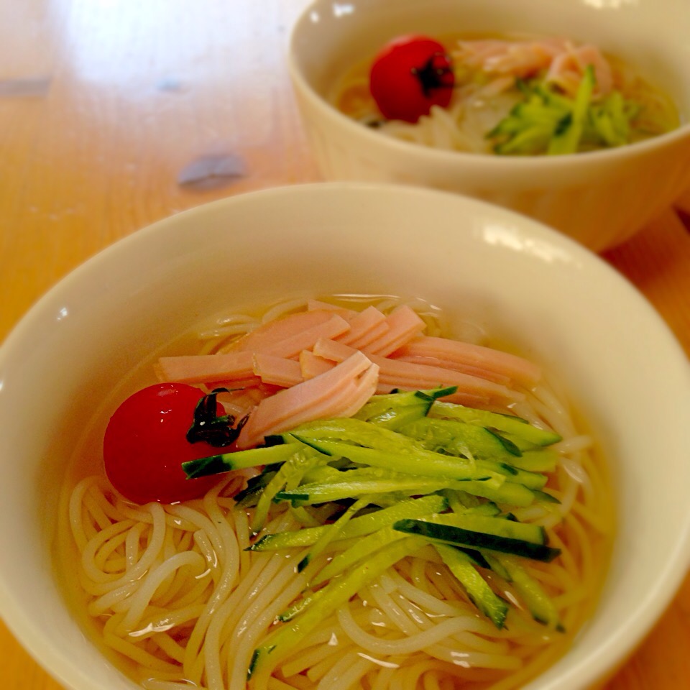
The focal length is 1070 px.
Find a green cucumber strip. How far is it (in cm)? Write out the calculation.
Location: (405, 489)
Opposite edges: (279, 491), (532, 491)
Apparent span = 532 - 279 = 253 px
Physical span ~ 5.4 cm
Distance from the camera = focal length * physical span / apparent span = 1070 * 5.4 / 253 = 22.8 cm
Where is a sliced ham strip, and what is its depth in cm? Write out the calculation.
Location: (422, 375)
Opposite edges: (315, 348), (523, 398)
Apparent span = sqrt((523 - 315)**2 + (398 - 348)**2) = 214 px
Physical span ~ 5.1 cm
Distance from the camera = focal length * physical span / apparent span = 1070 * 5.1 / 214 = 25.5 cm
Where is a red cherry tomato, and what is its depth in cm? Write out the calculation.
Location: (156, 445)
Opposite edges: (149, 501), (164, 383)
Apparent span = sqrt((164 - 149)**2 + (501 - 383)**2) = 119 px
Physical span ~ 2.7 cm
Distance from the camera = focal length * physical span / apparent span = 1070 * 2.7 / 119 = 24.3 cm
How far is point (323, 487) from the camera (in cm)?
22.8
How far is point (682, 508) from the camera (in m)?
0.201
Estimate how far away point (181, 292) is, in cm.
26.8
